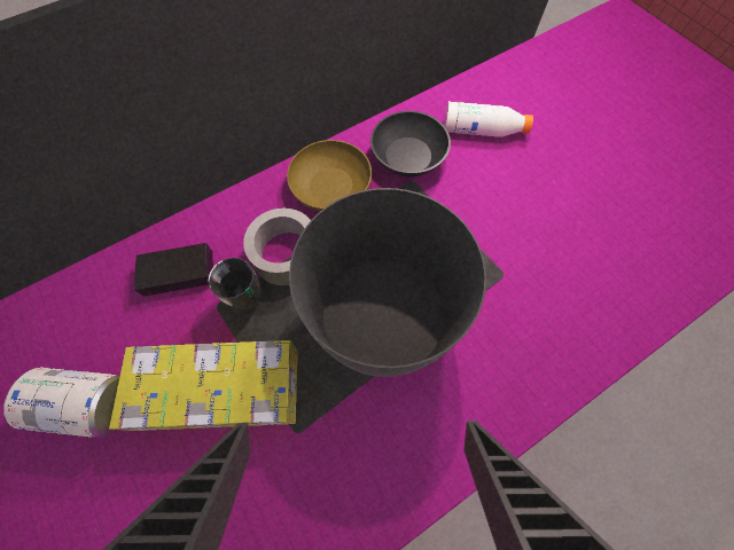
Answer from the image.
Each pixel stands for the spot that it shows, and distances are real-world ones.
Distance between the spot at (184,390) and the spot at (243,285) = 0.169m
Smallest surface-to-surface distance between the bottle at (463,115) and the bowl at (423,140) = 0.015m
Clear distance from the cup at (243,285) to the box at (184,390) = 0.053m
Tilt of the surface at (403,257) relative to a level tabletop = 79 degrees
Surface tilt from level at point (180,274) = 1 degree
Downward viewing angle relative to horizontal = 66 degrees
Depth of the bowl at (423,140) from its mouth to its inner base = 0.035m
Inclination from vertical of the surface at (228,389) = 90 degrees
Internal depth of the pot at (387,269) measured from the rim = 0.156m
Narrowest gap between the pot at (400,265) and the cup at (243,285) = 0.072m
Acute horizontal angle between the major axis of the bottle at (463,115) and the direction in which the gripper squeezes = 8 degrees
